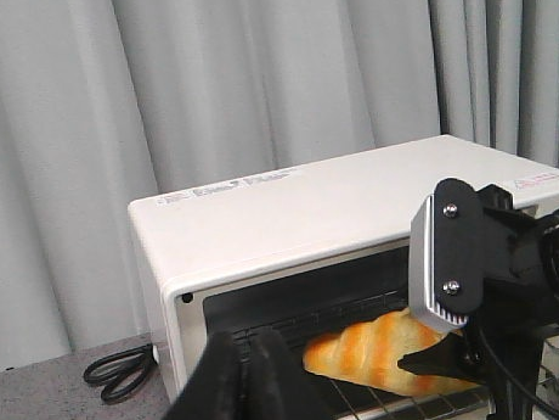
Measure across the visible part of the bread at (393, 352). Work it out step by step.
Real span ≈ 6.5 cm
Edges: (384, 389), (404, 309)
Span in the image = sqrt((404 - 384)^2 + (389 - 309)^2) = 82 px
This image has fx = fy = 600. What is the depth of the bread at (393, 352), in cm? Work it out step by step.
Depth = focal length * real span / span in the image = 600 * 6.5 / 82 = 47.6 cm
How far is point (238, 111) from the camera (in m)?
0.711
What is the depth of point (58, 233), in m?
0.690
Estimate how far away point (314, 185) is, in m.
0.545
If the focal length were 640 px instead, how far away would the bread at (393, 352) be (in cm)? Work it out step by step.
Depth = focal length * real span / span in the image = 640 * 6.5 / 82 = 50.7 cm
